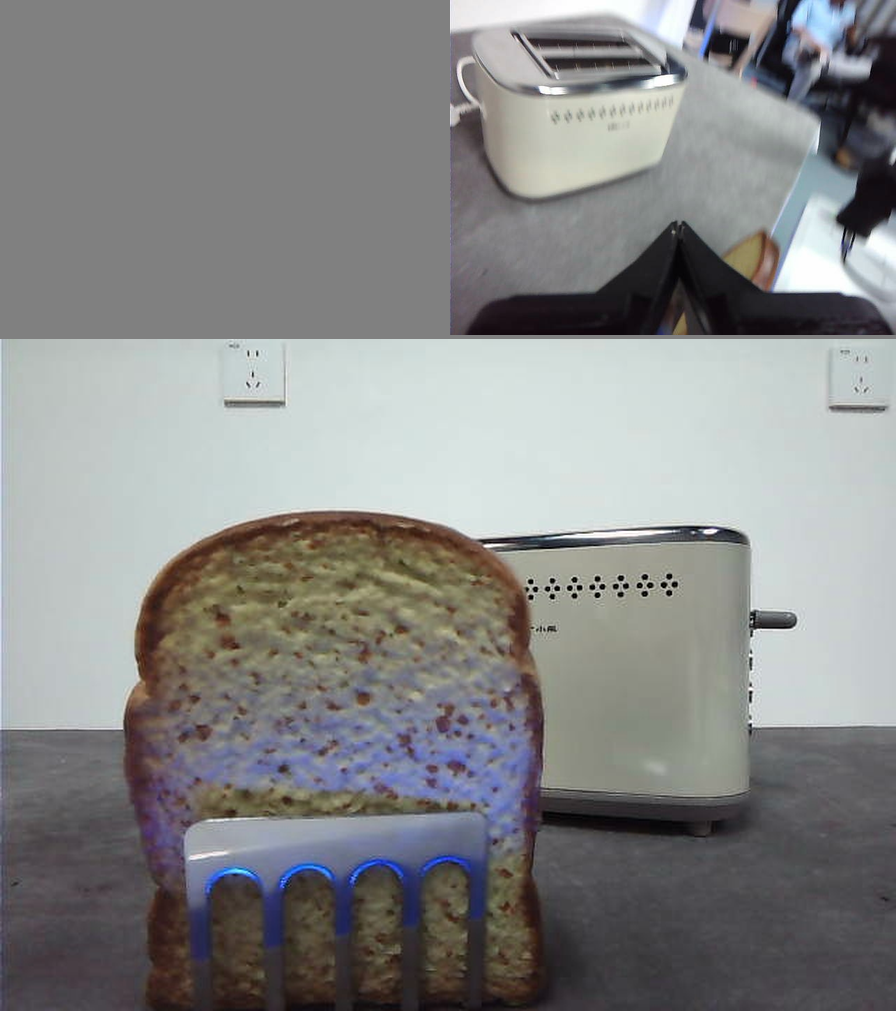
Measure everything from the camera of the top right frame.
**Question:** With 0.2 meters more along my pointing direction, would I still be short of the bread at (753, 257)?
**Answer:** nope

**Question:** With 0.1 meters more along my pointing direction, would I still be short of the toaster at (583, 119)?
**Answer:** yep

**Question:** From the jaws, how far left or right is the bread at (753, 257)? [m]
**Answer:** 0.069 meters right

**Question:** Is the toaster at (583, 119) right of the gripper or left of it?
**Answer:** left

